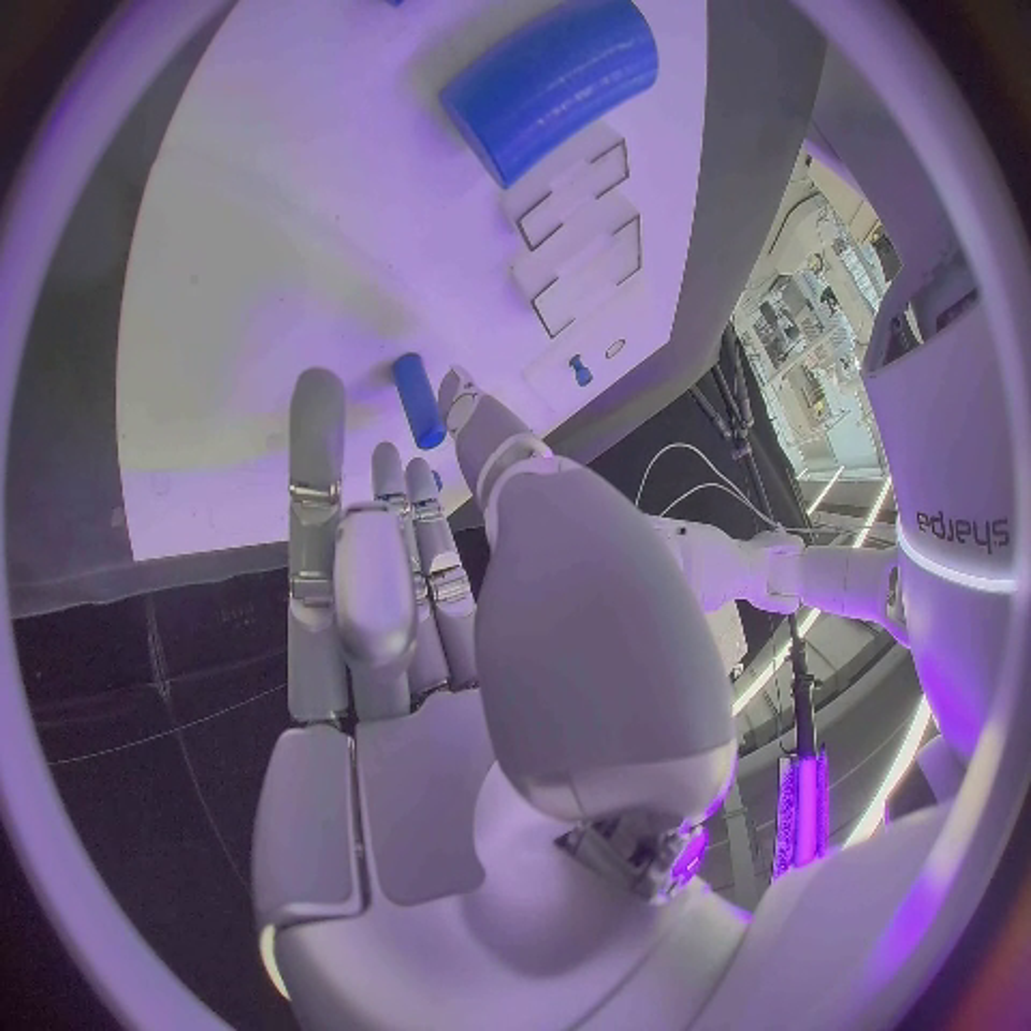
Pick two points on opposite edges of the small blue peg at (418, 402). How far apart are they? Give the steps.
Physical size ≈ 4.4 cm
Edge pixels: (403, 354), (434, 448)
Size in the image = √((434 - 403)² + (448 - 354)²) = 99 px
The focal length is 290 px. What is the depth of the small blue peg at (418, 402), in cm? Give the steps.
Depth = focal length · physical size / size in the image = 290 · 4.4 / 99 = 12.9 cm
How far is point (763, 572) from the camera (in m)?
0.36
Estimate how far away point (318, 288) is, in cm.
8.5
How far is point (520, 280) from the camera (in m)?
0.13
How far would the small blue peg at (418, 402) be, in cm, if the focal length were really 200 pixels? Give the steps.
Depth = focal length · physical size / size in the image = 200 · 4.4 / 99 = 8.9 cm
